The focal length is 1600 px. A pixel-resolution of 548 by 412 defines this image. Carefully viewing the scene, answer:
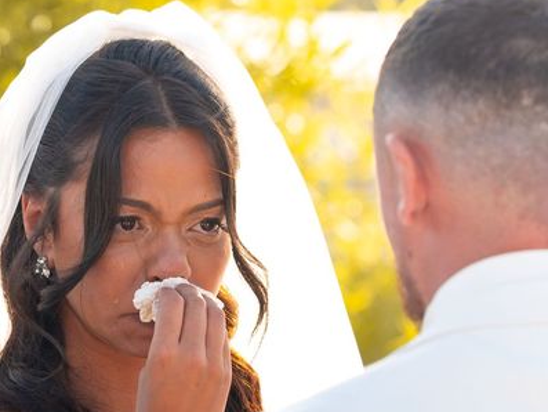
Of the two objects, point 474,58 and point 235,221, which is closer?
point 474,58

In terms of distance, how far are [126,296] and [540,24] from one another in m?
1.50

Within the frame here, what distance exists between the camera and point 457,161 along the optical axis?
1.95 metres

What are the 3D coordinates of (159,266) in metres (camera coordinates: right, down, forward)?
(-0.23, 0.12, 3.23)

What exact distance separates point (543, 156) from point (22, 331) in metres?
1.81

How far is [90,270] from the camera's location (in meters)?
3.30

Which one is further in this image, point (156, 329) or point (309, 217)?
point (309, 217)

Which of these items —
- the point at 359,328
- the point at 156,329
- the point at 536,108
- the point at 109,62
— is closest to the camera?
the point at 536,108

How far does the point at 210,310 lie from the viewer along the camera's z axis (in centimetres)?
307

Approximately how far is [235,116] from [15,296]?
0.66 m

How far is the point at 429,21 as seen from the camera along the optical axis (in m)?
2.00

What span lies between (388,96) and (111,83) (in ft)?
5.11

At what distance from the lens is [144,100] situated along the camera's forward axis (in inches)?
136

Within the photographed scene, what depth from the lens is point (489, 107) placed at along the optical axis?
1.94 metres

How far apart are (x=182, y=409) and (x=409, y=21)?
1.12 meters

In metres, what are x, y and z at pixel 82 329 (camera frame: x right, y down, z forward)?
(-0.42, 0.27, 3.48)

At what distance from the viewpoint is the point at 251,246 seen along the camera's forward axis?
3.81m

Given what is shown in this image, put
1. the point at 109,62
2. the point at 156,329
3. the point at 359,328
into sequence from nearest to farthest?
the point at 156,329, the point at 109,62, the point at 359,328

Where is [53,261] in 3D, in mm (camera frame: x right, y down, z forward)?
(-475, 120, 3443)

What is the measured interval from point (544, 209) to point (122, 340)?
150cm

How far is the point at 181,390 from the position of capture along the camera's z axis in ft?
9.62

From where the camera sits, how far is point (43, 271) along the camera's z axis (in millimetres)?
3470

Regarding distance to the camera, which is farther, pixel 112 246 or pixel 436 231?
pixel 112 246
